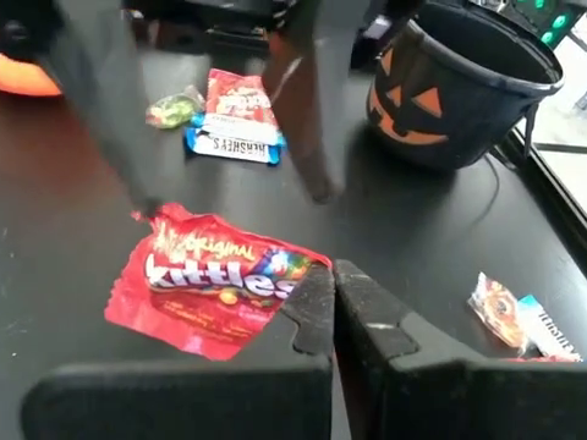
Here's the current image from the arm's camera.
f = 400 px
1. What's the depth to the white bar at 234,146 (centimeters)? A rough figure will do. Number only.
38
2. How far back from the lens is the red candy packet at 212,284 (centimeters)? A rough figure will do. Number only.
13
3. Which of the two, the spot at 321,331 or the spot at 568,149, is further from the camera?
spot at 568,149
